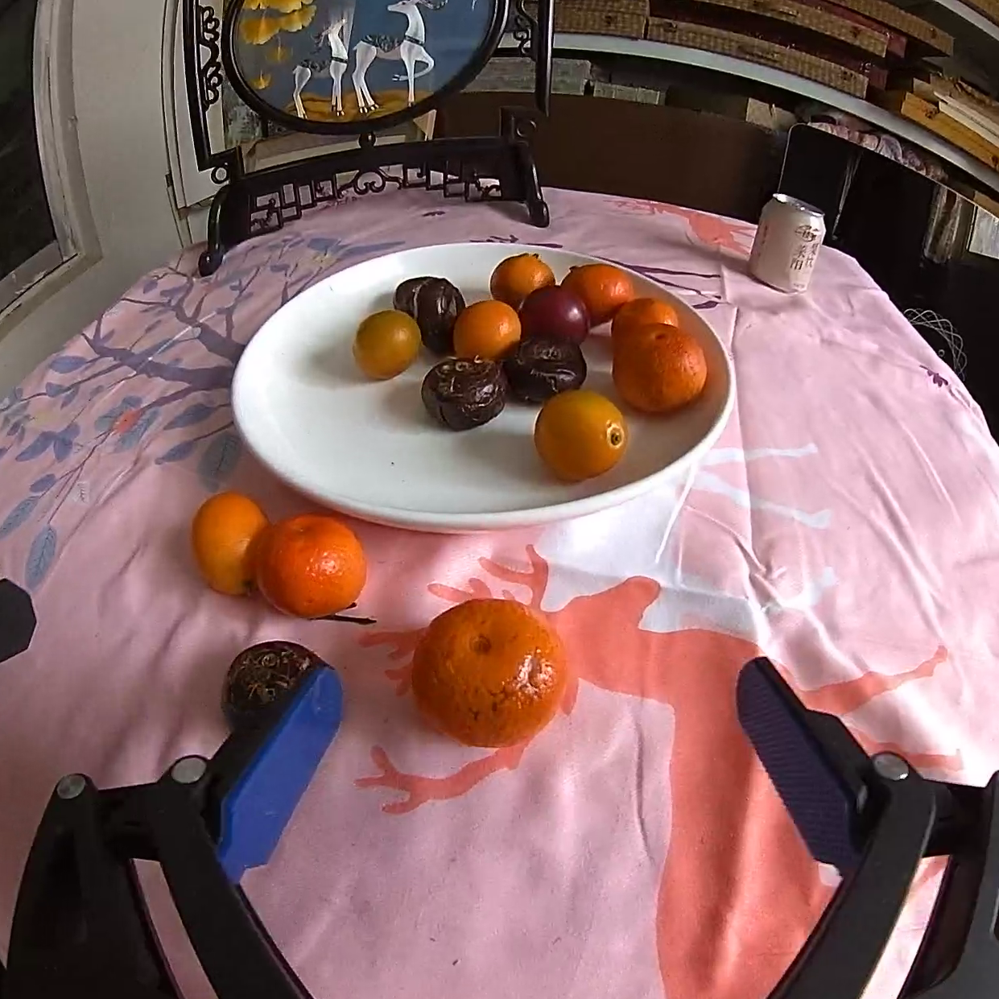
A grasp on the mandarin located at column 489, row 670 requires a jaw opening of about four centimetres.
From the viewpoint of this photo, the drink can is thirty-five centimetres away.
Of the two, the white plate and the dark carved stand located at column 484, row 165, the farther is the dark carved stand.
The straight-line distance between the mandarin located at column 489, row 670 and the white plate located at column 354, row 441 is fourteen centimetres.
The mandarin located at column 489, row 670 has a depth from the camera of thirteen centimetres.
